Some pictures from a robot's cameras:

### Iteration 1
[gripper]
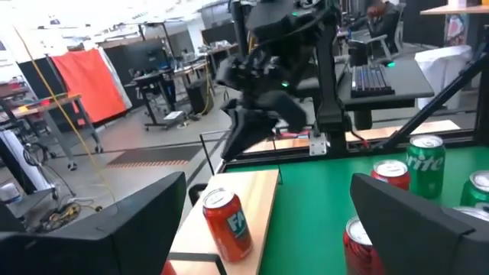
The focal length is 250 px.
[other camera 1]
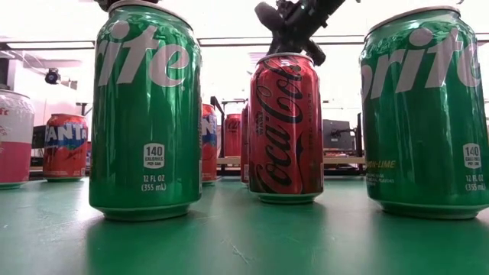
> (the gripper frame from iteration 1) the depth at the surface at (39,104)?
Roughly 3.43 m

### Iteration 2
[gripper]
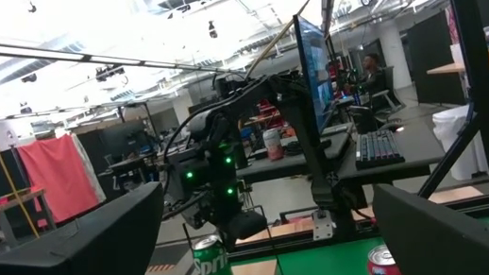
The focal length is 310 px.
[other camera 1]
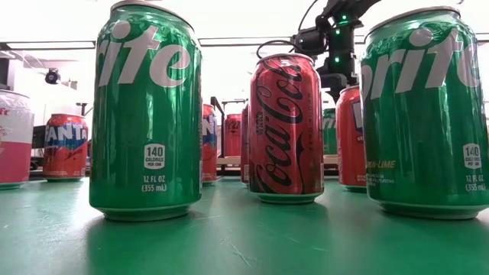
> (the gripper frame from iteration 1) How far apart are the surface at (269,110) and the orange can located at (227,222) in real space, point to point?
Roughly 0.21 m

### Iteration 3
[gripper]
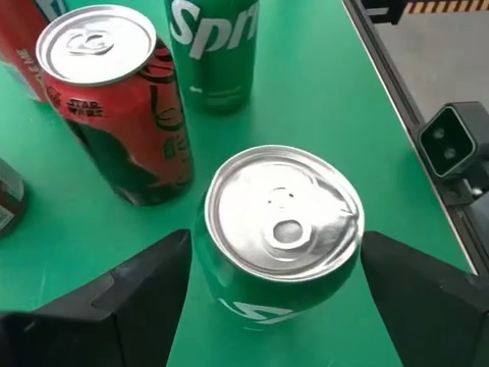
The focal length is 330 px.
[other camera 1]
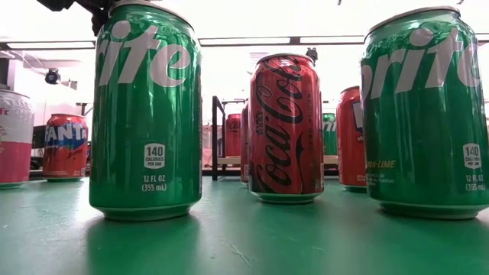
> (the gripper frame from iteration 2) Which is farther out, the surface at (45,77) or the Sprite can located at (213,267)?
The surface at (45,77)
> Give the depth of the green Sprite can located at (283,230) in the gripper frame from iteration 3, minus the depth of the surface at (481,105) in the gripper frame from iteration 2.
-0.54 m
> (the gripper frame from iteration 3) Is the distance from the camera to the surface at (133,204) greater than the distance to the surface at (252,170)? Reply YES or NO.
YES
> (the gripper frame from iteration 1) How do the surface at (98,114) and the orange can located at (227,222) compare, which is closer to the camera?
The orange can located at (227,222)
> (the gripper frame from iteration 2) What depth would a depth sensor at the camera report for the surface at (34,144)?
Roughly 5.05 m
